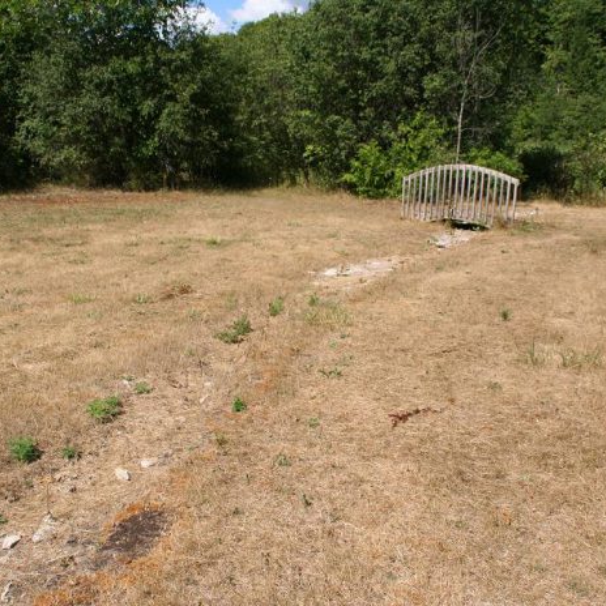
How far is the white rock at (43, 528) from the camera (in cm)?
329.5
